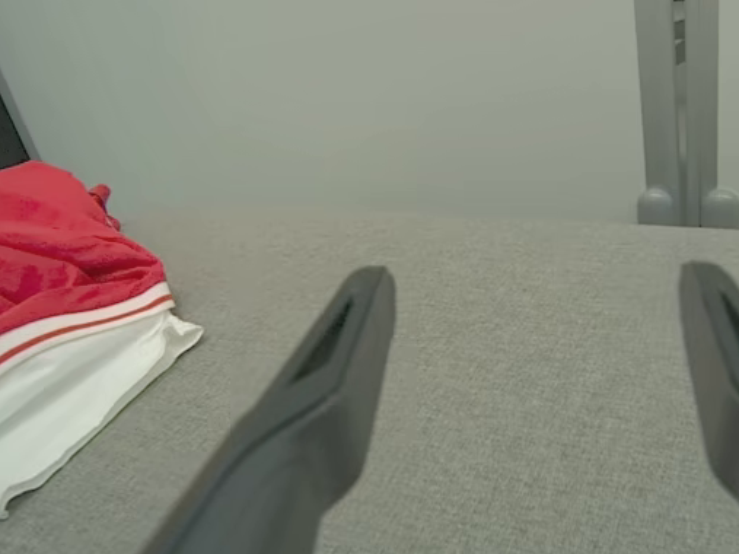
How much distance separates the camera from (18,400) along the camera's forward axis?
0.383 metres

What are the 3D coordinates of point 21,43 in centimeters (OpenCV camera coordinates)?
(-49.6, -34.1, 112.8)

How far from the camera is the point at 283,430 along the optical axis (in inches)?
3.29

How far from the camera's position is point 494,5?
28.17 inches

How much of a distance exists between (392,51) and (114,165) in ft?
1.781

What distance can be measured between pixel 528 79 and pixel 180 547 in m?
0.729

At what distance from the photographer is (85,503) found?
32.3 cm

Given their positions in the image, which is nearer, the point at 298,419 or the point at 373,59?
the point at 298,419

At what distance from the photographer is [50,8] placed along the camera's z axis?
1.060 m

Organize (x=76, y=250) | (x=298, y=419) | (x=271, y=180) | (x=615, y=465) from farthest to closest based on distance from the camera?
(x=271, y=180) > (x=76, y=250) > (x=615, y=465) > (x=298, y=419)

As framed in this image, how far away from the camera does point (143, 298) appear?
17.02 inches

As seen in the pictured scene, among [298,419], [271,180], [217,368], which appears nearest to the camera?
[298,419]

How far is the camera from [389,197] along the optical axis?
92.0 cm

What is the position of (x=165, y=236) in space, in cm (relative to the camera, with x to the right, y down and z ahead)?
(-14.5, -3.0, 56.7)

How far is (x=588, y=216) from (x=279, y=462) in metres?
0.749

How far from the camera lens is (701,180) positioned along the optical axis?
692 millimetres

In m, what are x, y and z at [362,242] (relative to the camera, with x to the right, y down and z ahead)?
(-0.003, -0.022, 0.480)

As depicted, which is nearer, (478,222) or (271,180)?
(478,222)

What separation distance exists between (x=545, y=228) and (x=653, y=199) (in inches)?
13.53

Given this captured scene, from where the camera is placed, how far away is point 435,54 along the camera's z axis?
0.782 meters

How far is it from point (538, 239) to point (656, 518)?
0.723ft

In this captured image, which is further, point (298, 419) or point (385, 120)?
point (385, 120)

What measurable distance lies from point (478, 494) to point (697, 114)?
543 mm
